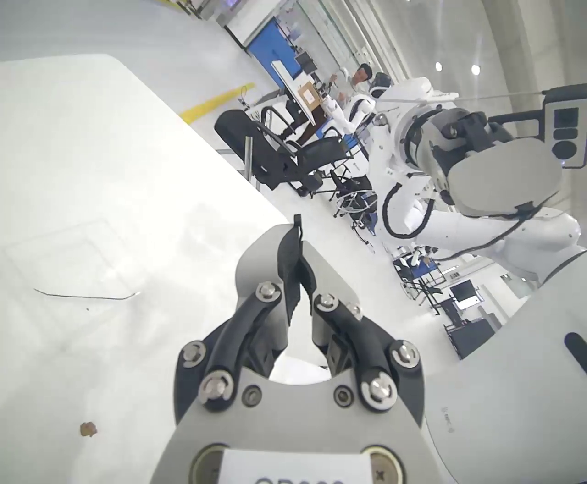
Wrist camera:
**Question:** dist the spot at column 319, row 38 to the spot at column 120, row 461 (cm)? Answer in a sentence.
**Answer:** The 3D distance between the spot at column 319, row 38 and the spot at column 120, row 461 comes to 646 centimetres.

**Question:** Estimate the distance between the camera and the spot at column 120, row 370. Answer in cm. Answer in a sentence.
**Answer:** The z-distance from the camera to the spot at column 120, row 370 is 21 centimetres.

**Question:** What depth does the camera see the spot at column 509, row 60 at (cm)? Answer in a sentence.
**Answer:** The depth at the spot at column 509, row 60 is 301 centimetres.

**Question:** what is distance between the spot at column 120, row 370 and the spot at column 509, row 60
Answer in cm. Answer in a sentence.
**Answer:** The estimated distance from the spot at column 509, row 60 to the spot at column 120, row 370 is 541 centimetres.

**Question:** If you measured from the camera, would the spot at column 319, row 38 or the spot at column 120, row 461 be closer? Answer in a sentence.
**Answer:** Out of the spot at column 319, row 38 and the spot at column 120, row 461, closest to the camera is the spot at column 120, row 461.

